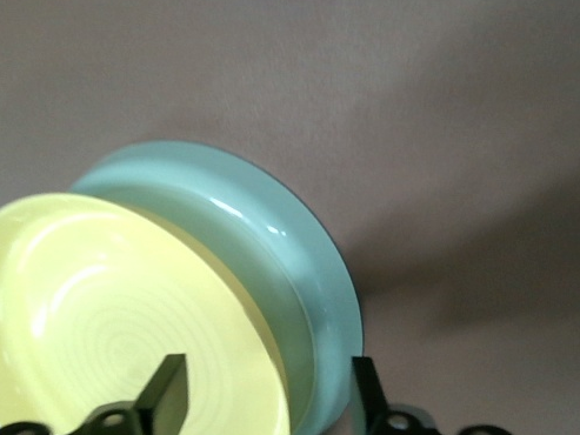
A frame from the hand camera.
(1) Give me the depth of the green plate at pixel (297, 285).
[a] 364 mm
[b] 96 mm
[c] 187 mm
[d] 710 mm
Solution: c
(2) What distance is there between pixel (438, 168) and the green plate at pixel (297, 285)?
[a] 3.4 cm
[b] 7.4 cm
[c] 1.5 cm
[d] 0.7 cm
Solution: b
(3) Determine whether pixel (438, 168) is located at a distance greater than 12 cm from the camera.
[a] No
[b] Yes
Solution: b
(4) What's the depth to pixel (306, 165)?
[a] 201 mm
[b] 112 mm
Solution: a
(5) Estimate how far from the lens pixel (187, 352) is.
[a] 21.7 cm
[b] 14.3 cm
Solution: a
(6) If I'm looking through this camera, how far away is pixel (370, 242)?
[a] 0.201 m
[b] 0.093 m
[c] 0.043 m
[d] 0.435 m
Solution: a
